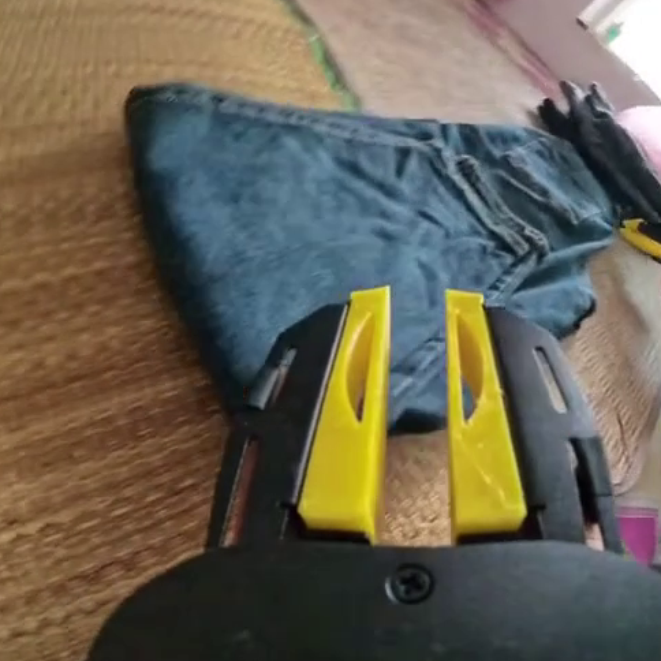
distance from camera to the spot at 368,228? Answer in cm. I'd say 31.4 cm.
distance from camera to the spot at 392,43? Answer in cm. I'd say 59.3 cm.
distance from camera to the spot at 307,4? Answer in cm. I'd say 50.9 cm.
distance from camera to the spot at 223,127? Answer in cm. I'd say 27.8 cm.
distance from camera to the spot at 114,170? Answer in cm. I'd say 25.1 cm.
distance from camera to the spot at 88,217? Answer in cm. I'd say 23.0 cm.
